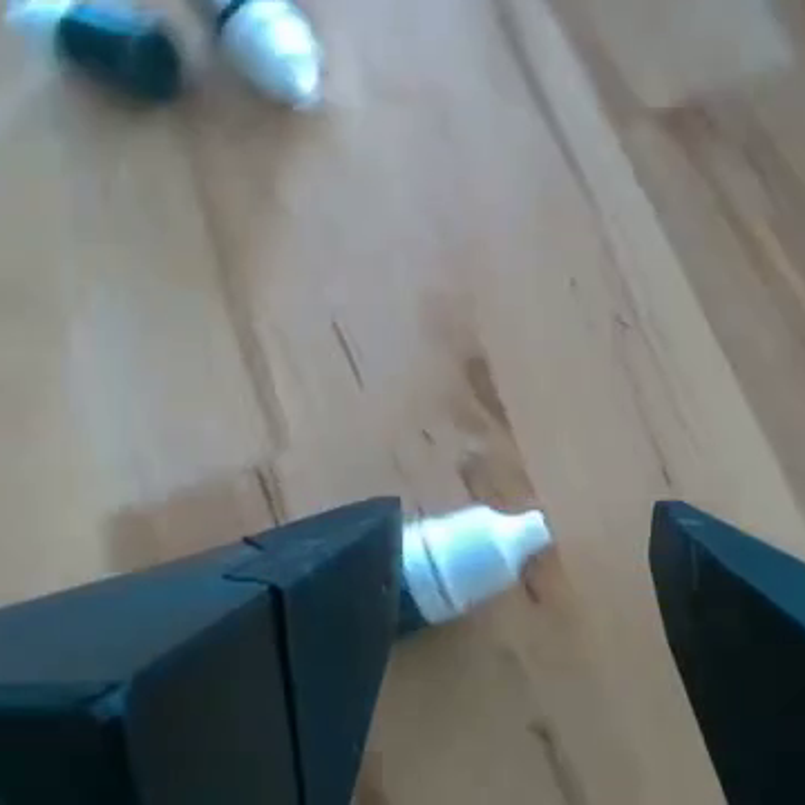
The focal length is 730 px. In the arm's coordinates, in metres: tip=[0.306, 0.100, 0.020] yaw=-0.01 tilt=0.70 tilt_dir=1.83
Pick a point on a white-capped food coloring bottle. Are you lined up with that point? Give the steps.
White-capped food coloring bottle: pixel (466, 555)
Spot straight below the gripper: (559, 547)
Error right in the picture: about -0.015 m
Error up in the picture: about -0.002 m
Picture right, in the arm's axes = (cos(yaw), sin(yaw)) = (cos(-0.01), sin(-0.01)) = (1.000, -0.010)
Picture up, in the arm's axes = (-sin(yaw), cos(yaw)) = (0.010, 1.000)
Move = error right * picture right + error up * picture up = -0.015 * (1.000, -0.010) + (-0.002) * (0.010, 1.000) = (-0.015, -0.002) m
Goal = tip + move = (0.306, 0.100) + (-0.015, -0.002) = (0.291, 0.098) m
Length of the move = sqrt((-0.015)^2 + (-0.002)^2) = 0.015 m
Lined up (within 0.02 m)? 0.015 < 0.02, so yes
